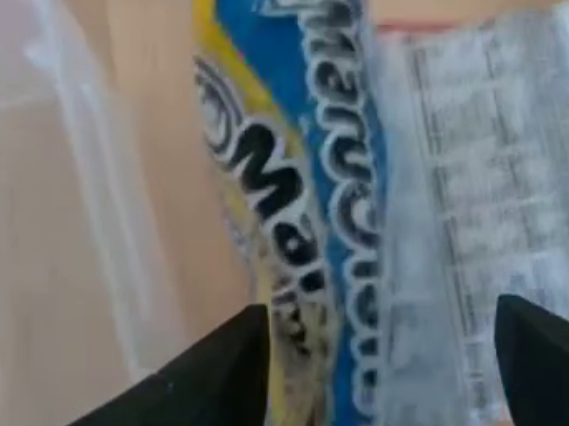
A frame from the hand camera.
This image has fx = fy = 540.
**Question:** Verify: the blue-yellow packet near <290, 194> has smaller depth from the camera than pixel <30, 312>.
**Answer:** yep

**Question:** how much further back is pixel <22, 293> compared to pixel <434, 266>
(in cm) Leave out the unit.
**Answer:** 3.6

**Question:** Of pixel <318, 111> and pixel <490, 245>, which lies nearer to the camera?
**Answer:** pixel <318, 111>

**Question:** From where this photo was taken, how far away is pixel <222, 288> in cm? Leave out the unit.
**Answer:** 17.3

**Question:** What's the 3D distance the blue-yellow packet near <290, 194> to pixel <30, 312> in cm? Leave out the unit.
**Answer:** 10.9

